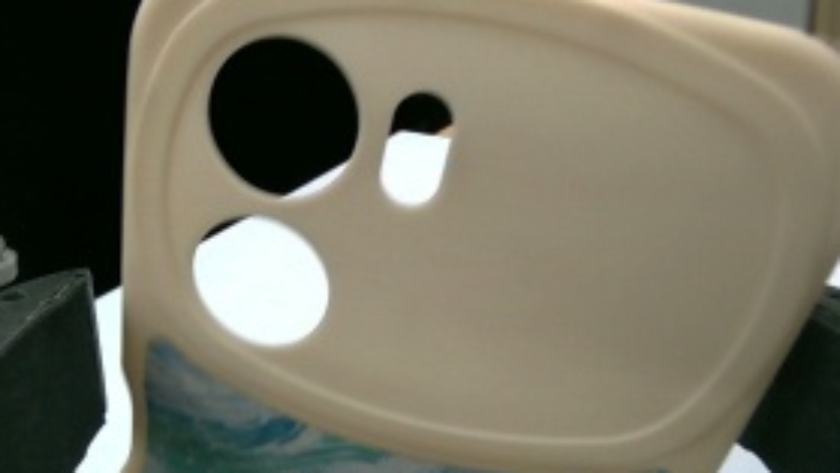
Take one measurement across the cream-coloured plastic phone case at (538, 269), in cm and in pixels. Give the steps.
Actual size ≈ 8.6 cm
Edges: (124, 265), (825, 273)
Apparent size = √((825 − 124)² + (273 − 265)²) = 701 px
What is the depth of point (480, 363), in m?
0.087
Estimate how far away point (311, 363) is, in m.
0.090
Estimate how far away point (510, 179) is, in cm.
8.0
